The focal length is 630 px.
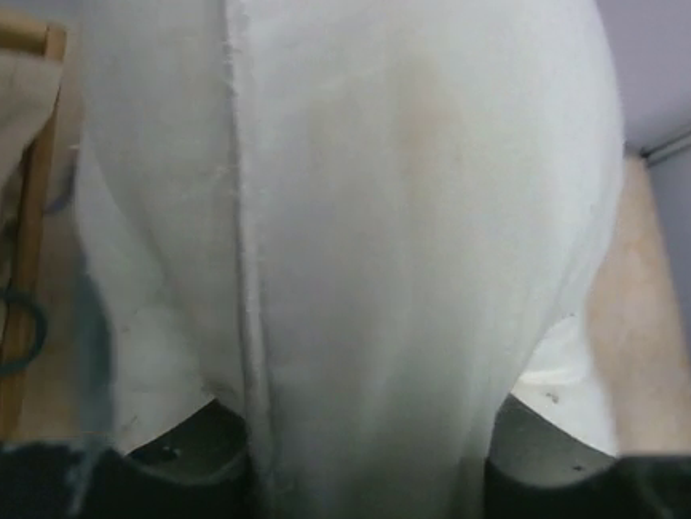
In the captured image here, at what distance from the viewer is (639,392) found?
33.43 inches

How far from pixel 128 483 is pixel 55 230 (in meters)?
0.57

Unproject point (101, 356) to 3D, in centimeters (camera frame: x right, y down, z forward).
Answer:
(-21.0, 8.2, 53.2)

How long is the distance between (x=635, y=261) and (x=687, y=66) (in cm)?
28.8

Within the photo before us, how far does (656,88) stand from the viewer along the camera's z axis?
878 millimetres

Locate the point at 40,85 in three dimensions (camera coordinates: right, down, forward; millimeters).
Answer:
(-251, -142, 507)

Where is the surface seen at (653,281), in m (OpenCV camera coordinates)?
(0.469, 0.034, 0.942)

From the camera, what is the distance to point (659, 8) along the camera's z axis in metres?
0.71

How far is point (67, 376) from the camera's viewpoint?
51.8 centimetres

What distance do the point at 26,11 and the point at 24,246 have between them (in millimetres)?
251

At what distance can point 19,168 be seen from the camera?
19.57 inches

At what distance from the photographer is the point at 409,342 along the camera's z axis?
0.09 meters

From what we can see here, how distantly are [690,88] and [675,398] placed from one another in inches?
17.74

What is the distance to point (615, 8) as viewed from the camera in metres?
0.70

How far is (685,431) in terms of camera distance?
0.88 metres

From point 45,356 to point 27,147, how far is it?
0.559 feet

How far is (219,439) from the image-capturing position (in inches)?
3.17
